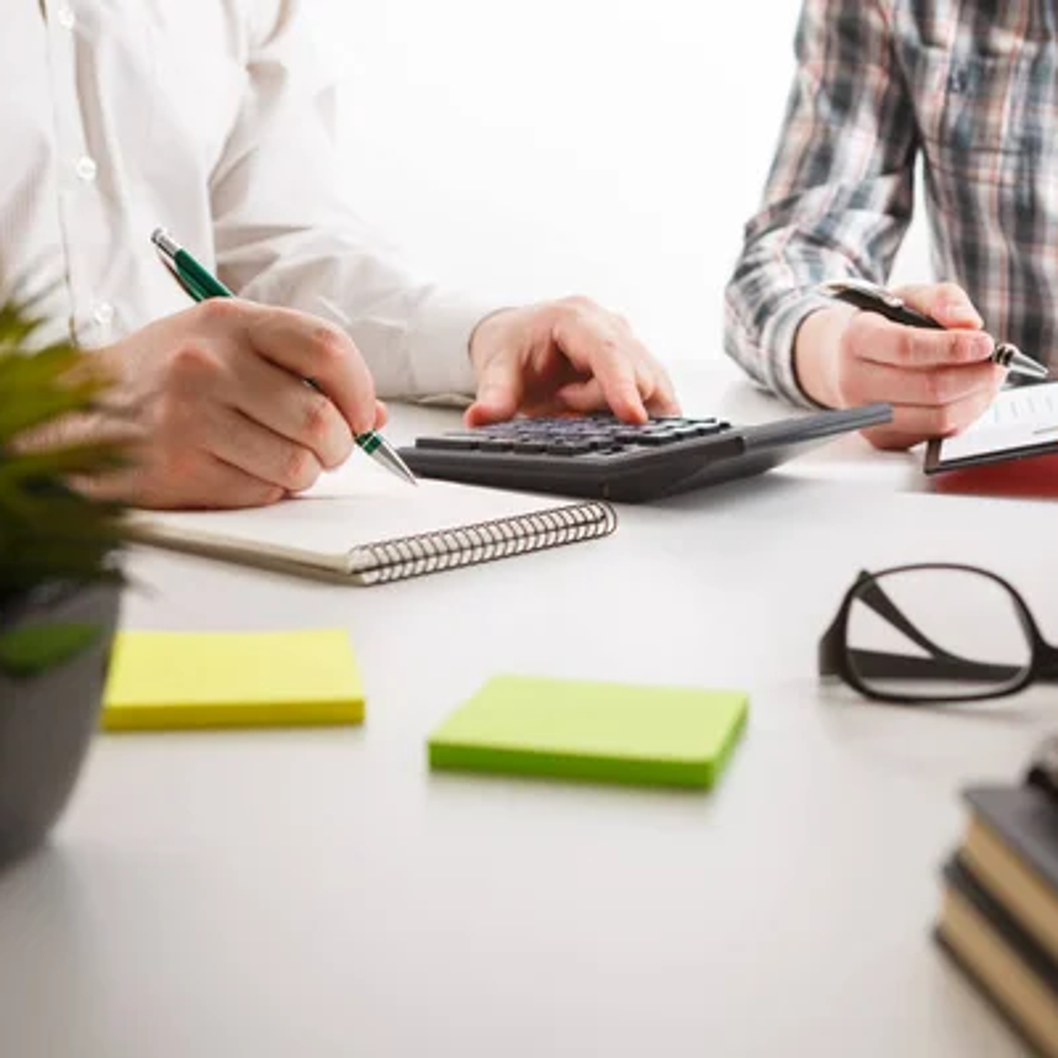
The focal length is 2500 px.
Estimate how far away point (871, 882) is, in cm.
65.9
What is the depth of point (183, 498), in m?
0.962
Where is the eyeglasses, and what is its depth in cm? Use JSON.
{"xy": [1011, 649], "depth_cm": 79.6}
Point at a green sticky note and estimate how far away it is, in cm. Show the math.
Pixel: (593, 731)
Edges: (429, 736), (741, 731)
Apparent size = sqrt((741 - 429)**2 + (736 - 731)**2) = 312 px
Real size ~ 9.0 cm
Depth = focal length * real size / apparent size = 2500 * 9.0 / 312 = 72.1 cm
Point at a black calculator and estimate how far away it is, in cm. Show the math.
Pixel: (625, 453)
Edges: (408, 464), (890, 416)
Apparent size = sqrt((890 - 408)**2 + (464 - 416)**2) = 484 px
Real size ~ 20.0 cm
Depth = focal length * real size / apparent size = 2500 * 20.0 / 484 = 103.3 cm
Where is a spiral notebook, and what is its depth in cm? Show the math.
Pixel: (379, 530)
Edges: (130, 535), (612, 519)
Apparent size = sqrt((612 - 130)**2 + (535 - 519)**2) = 482 px
Real size ~ 17.9 cm
Depth = focal length * real size / apparent size = 2500 * 17.9 / 482 = 92.8 cm
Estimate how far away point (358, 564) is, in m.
0.882
